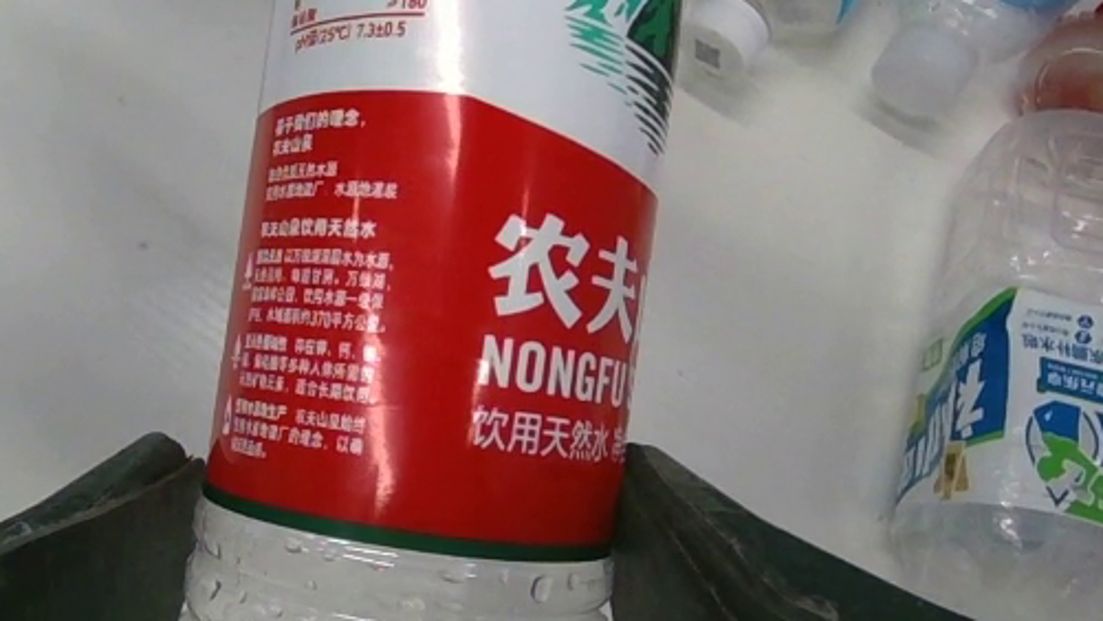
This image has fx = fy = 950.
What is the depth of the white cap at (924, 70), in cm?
33.5
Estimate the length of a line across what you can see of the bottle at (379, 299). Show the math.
Physical size: about 5.3 cm
Endpoints: (236, 281), (638, 332)
Size in pixels = sqrt((638 - 236)^2 + (332 - 281)^2) = 405 px
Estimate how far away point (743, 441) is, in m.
0.344
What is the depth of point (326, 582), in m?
0.111
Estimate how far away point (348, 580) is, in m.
0.111
